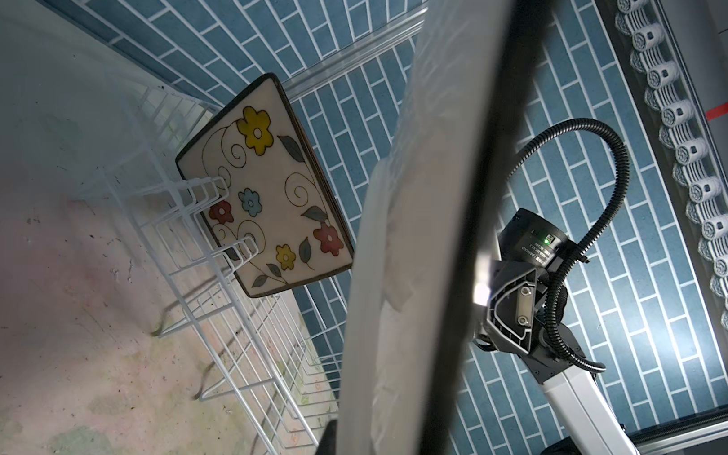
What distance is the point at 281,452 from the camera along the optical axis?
0.413 meters

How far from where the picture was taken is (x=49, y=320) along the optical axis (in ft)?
0.748

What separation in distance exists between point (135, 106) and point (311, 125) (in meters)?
0.372

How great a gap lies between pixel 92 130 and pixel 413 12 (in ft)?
2.066

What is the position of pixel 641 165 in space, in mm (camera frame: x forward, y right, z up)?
(672, 597, 122)

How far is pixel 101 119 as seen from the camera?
366mm

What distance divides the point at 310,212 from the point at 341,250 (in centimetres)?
5.7

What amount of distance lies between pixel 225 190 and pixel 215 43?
11.94 inches

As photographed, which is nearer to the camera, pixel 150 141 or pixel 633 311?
pixel 150 141

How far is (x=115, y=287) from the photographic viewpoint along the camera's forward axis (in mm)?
290

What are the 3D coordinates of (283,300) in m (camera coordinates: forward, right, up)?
(0.617, -0.169, -0.145)

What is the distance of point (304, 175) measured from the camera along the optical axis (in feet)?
1.159

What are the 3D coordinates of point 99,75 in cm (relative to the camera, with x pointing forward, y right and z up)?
(39.2, -32.9, 17.6)

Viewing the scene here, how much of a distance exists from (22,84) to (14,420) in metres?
0.282

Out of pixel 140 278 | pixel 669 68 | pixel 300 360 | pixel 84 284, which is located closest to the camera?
pixel 84 284

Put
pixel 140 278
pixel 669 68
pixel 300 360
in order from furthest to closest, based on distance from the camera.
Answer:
pixel 669 68, pixel 300 360, pixel 140 278

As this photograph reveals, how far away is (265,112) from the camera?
0.340 m

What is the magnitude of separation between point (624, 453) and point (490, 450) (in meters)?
0.470

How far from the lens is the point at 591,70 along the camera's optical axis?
68.3 cm

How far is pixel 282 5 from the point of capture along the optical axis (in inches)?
21.29

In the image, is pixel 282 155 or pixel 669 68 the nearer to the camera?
pixel 282 155

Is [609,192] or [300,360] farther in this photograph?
[609,192]

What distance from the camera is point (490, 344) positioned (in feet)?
0.880
